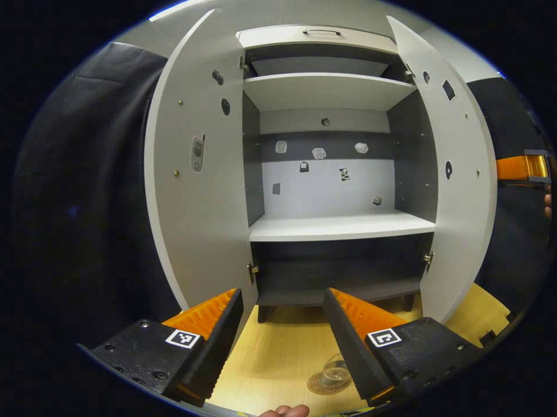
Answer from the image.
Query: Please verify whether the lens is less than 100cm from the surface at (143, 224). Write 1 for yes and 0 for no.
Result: 1
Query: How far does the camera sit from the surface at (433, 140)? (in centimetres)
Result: Roughly 31.3cm.
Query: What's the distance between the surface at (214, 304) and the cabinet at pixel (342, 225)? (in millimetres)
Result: Around 397mm.
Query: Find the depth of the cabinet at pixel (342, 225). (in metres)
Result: Roughly 0.448m.
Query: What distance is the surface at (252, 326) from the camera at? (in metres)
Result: It's roughly 0.437m from the lens.
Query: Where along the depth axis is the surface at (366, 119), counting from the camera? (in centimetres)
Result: Maybe 56.3cm.
